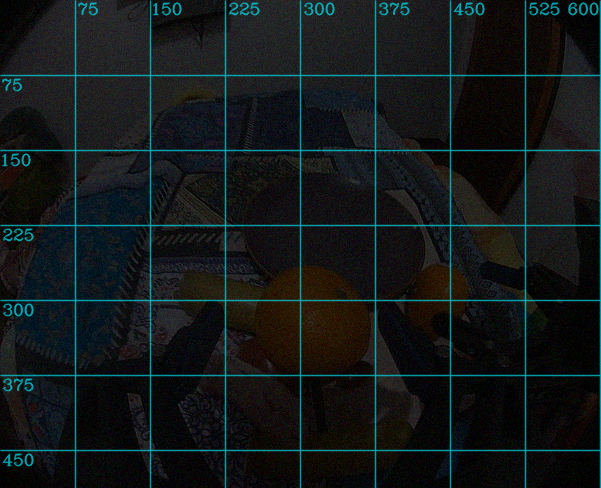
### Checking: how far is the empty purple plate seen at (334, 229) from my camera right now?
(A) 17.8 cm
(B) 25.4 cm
B

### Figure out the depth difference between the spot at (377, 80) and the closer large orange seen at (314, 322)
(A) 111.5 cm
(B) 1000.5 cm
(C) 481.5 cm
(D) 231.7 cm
A

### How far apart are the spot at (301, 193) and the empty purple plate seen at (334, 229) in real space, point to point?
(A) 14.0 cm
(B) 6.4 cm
B

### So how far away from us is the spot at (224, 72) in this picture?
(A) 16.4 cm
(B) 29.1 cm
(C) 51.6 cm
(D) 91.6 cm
D

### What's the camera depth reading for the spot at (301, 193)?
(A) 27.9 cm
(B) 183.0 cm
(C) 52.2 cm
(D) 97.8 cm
A

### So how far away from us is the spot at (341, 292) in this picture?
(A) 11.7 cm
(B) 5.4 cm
A

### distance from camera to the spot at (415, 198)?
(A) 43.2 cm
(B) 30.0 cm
B

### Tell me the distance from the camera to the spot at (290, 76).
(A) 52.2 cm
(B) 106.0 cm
B

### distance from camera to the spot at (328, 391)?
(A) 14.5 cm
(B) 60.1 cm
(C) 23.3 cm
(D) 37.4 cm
A

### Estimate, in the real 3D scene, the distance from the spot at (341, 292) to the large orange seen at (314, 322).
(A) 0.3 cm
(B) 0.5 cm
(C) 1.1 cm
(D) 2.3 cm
D

